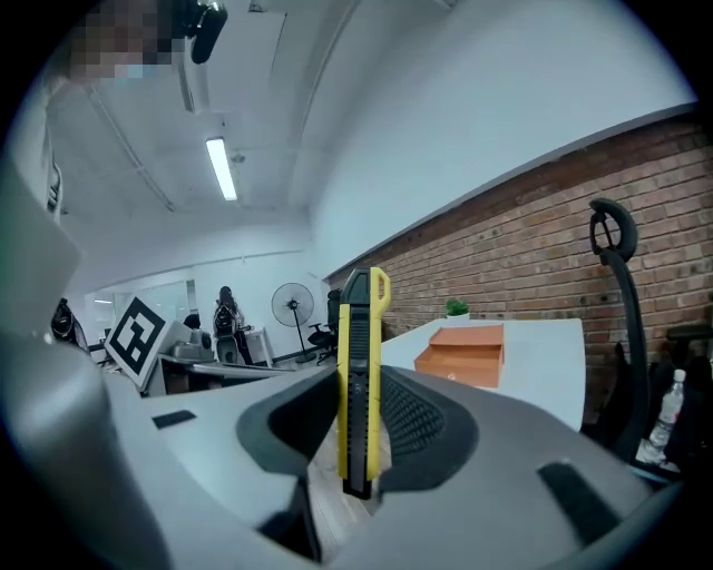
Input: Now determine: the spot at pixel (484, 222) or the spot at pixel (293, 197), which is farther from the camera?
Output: spot at pixel (293, 197)
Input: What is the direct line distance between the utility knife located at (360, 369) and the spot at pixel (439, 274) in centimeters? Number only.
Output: 121.7
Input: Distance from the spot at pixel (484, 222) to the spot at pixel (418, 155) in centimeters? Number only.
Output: 61.9
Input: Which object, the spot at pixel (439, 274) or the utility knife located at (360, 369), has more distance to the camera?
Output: spot at pixel (439, 274)
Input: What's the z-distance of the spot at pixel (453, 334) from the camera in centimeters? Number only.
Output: 55.5
